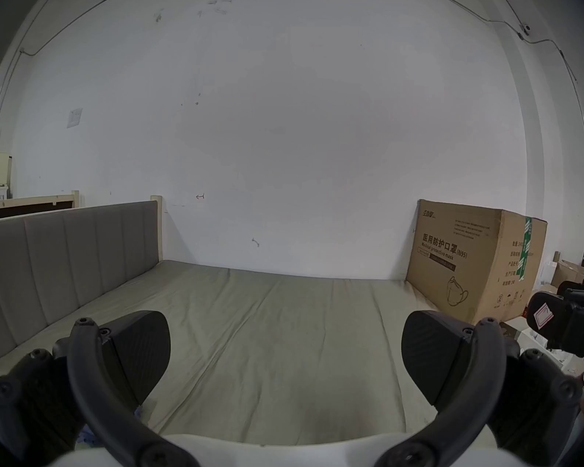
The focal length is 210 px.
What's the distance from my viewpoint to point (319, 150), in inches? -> 41.1
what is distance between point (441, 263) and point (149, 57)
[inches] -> 86.9
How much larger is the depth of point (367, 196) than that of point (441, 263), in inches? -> 9.1
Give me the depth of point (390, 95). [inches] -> 38.3
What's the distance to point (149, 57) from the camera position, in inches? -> 34.0
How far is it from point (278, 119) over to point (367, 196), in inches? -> 25.3
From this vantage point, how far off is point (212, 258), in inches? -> 45.3
